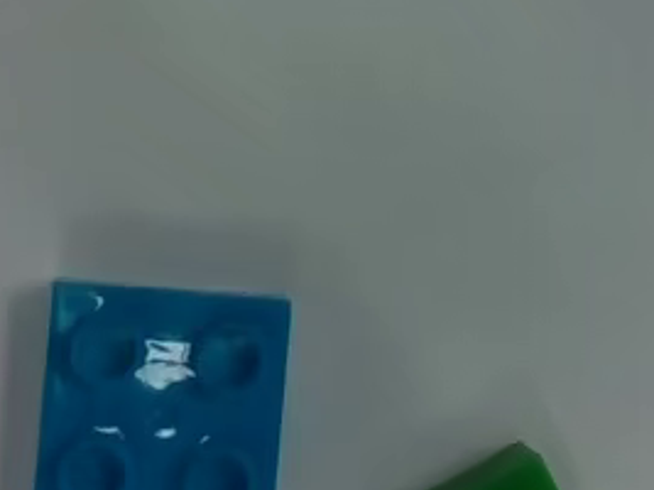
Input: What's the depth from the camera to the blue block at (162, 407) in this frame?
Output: Approx. 0.192 m.
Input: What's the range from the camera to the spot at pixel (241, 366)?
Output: Approx. 0.193 m.
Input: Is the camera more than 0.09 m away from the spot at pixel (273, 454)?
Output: Yes.
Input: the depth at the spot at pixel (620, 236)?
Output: Approx. 0.207 m.
